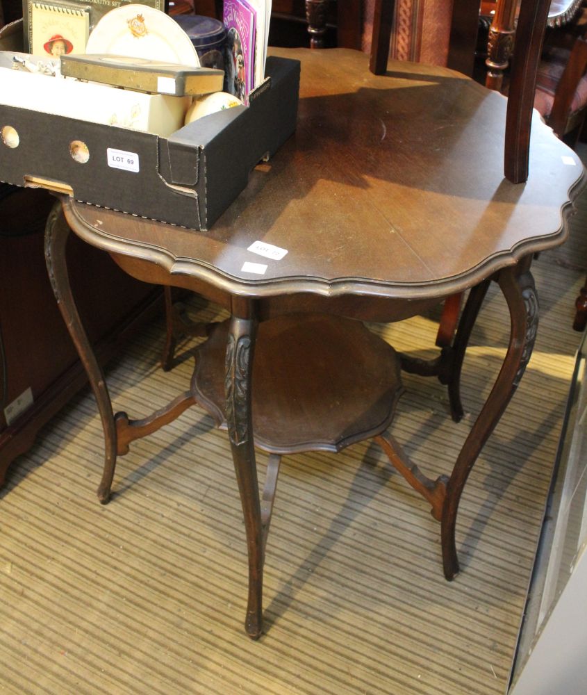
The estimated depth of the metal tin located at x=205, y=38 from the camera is 1.95 meters.
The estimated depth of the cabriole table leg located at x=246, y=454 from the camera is 1.92 meters.
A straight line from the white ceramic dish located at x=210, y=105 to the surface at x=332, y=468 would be 1.11 meters long.
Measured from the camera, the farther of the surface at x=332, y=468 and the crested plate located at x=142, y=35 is the surface at x=332, y=468.
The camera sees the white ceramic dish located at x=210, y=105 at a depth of 1.84 meters.
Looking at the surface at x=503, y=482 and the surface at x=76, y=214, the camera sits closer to the surface at x=76, y=214.
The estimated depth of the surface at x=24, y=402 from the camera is 2.53 meters.
